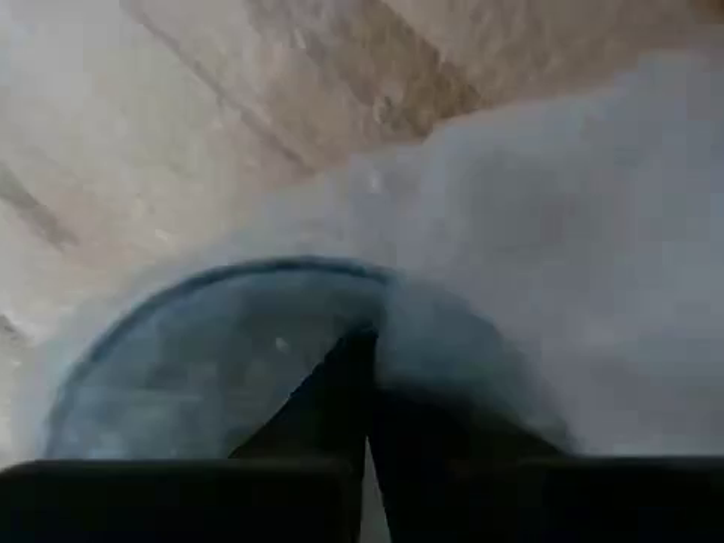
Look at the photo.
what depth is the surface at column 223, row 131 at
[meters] ~0.157 m
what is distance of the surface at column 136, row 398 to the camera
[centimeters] ~17.0 cm
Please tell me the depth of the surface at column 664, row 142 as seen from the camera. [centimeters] ~15.4 cm
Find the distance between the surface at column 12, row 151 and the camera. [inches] ~6.3 in
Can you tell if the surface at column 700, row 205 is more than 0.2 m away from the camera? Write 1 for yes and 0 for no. 0
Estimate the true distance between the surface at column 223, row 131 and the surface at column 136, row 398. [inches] ~3.9 in
